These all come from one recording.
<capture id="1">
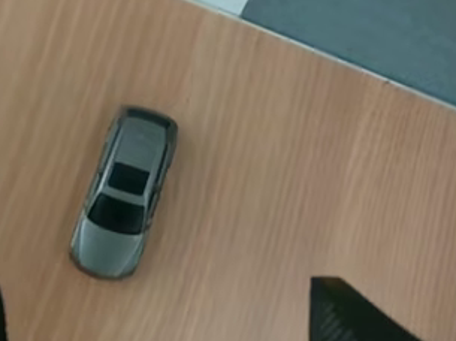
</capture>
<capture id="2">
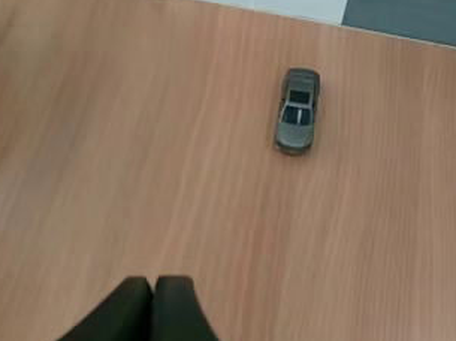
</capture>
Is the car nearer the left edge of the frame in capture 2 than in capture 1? no
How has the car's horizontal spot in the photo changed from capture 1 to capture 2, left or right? right
